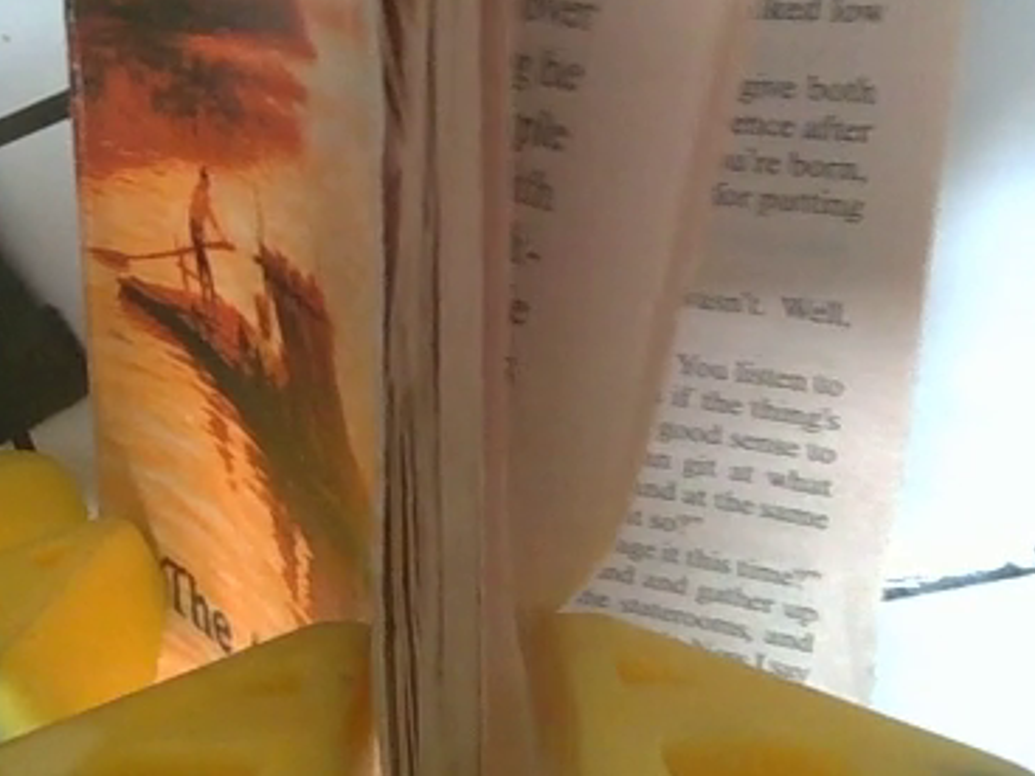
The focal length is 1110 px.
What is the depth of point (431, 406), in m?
0.083
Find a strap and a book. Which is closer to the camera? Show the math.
Strap: at (1, 350), depth ≈ 17.8 cm
Book: at (583, 203), depth ≈ 13.7 cm
Comparison: 13.7 < 17.8
Closer: book
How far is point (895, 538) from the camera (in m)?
0.147
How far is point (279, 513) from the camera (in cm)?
12.7
